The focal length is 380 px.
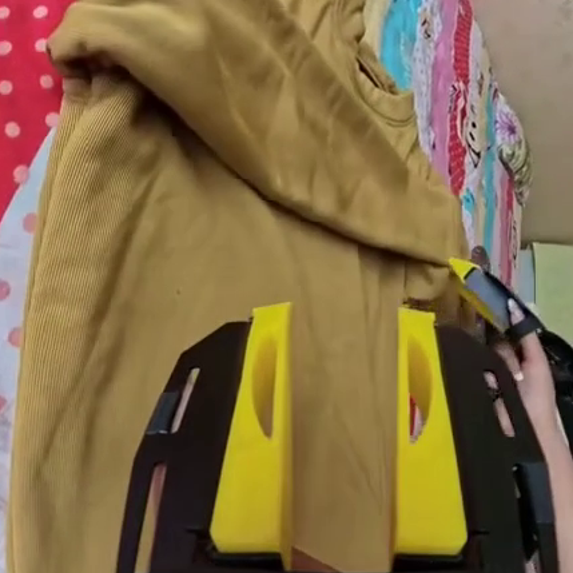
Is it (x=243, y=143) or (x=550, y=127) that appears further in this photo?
(x=550, y=127)

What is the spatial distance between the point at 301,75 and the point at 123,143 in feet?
0.727

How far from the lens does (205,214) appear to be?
0.316 meters

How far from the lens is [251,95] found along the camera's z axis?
31.8 cm

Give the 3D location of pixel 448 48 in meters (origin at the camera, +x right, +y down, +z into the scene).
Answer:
(0.485, -0.782, 1.010)

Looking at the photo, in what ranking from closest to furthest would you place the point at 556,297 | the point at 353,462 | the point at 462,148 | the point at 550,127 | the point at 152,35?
1. the point at 152,35
2. the point at 353,462
3. the point at 462,148
4. the point at 550,127
5. the point at 556,297

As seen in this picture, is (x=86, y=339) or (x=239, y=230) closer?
(x=86, y=339)

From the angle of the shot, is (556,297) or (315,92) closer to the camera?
(315,92)

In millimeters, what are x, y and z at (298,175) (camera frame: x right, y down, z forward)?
(10, -112, 375)

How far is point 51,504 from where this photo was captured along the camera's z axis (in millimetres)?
196

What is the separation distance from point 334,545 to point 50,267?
48.1 centimetres

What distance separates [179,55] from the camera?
0.767ft

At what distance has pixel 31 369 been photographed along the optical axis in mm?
205

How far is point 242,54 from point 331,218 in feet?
0.653

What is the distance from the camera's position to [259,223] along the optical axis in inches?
14.26

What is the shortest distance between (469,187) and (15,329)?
47.20 inches

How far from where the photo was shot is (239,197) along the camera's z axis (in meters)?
0.343

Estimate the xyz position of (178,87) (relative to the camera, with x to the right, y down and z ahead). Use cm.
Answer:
(-8.0, -14.1, 24.7)

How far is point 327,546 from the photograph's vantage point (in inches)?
16.87

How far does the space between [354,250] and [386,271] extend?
9.1 centimetres

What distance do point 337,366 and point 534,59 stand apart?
5.833 ft

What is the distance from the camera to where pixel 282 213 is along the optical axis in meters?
0.391

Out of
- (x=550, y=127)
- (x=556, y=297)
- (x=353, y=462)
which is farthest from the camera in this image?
(x=556, y=297)
